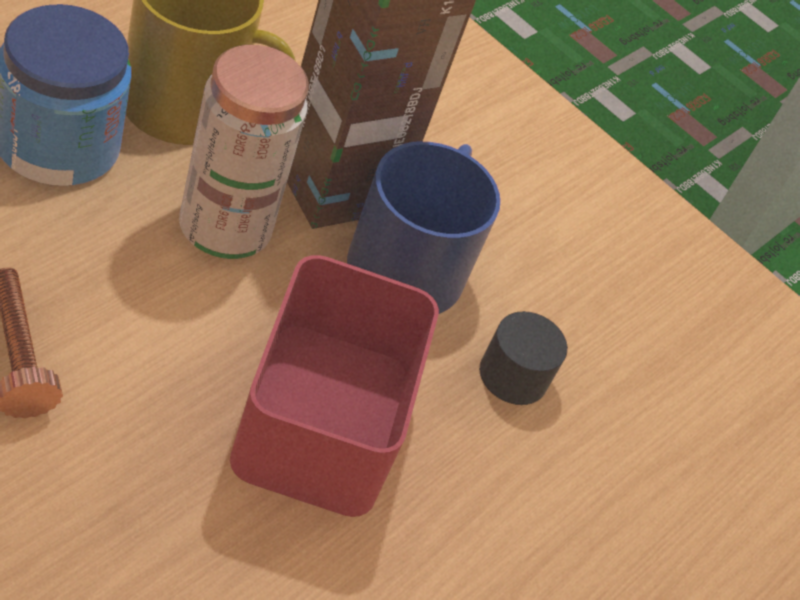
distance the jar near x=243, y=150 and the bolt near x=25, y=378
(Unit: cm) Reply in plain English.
approx 19.7 cm
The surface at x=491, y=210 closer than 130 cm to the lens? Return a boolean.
True
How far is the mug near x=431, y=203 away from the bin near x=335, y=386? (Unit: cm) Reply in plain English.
Roughly 16.9 cm.
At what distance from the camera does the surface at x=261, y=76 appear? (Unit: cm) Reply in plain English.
Its depth is about 88.6 cm.
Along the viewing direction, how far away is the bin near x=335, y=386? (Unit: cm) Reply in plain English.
Depth: 93.1 cm.
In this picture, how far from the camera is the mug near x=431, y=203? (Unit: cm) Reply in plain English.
That's 102.0 cm.
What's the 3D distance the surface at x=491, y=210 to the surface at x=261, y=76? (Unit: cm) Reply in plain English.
18.8 cm or so.
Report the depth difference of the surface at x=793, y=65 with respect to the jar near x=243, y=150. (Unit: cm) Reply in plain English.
157.1 cm, approximately.
